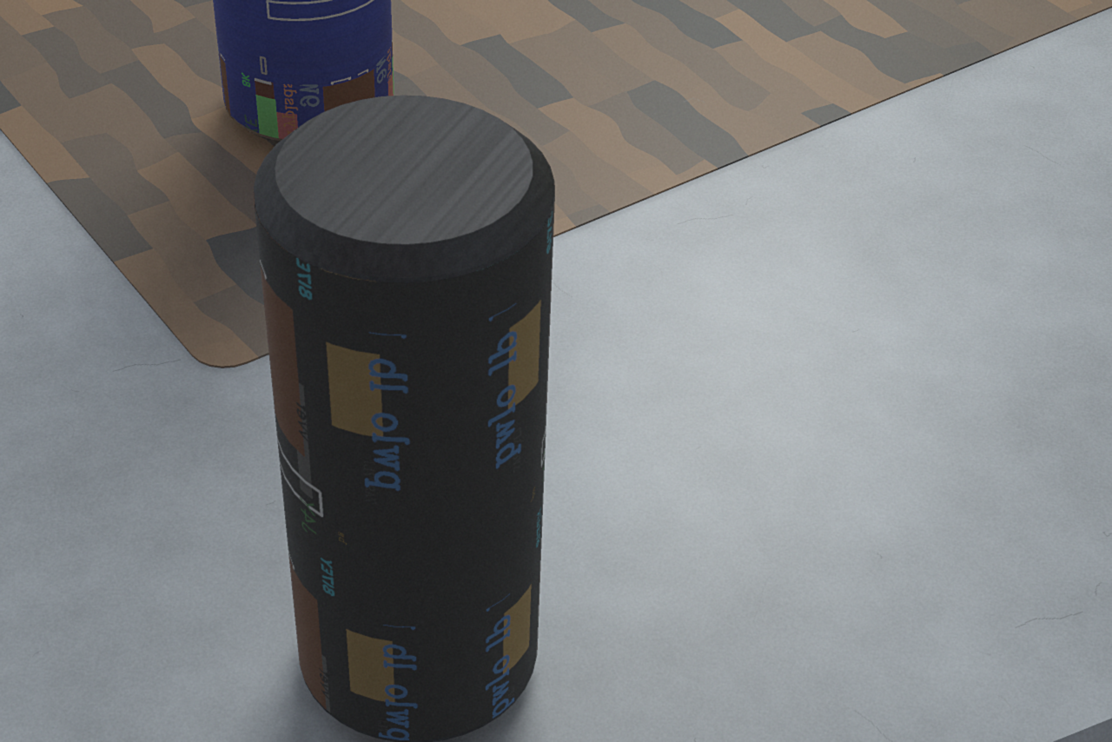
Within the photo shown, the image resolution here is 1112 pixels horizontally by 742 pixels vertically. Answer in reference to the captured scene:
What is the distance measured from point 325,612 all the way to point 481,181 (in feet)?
0.33

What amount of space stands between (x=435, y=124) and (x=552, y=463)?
145 millimetres

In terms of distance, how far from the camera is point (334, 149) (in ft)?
1.04

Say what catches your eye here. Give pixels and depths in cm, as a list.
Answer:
- can (410,406): 31.6 cm

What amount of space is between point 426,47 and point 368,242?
0.31m

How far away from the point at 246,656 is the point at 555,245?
16.8 cm

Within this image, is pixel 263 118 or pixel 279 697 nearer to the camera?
pixel 279 697

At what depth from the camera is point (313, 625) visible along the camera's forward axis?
370 mm

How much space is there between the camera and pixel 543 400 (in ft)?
1.12

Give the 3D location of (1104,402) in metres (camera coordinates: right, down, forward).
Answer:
(0.145, 0.008, 0.475)

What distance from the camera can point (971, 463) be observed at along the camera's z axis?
0.46 metres

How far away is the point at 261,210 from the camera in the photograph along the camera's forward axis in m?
0.31

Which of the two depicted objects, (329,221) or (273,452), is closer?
(329,221)

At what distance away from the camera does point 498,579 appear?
1.169 ft

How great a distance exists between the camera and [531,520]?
35.7 cm

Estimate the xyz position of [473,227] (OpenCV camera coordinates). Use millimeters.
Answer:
(-14, -24, 302)

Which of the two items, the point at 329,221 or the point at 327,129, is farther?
the point at 327,129

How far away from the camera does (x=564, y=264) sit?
0.51 metres
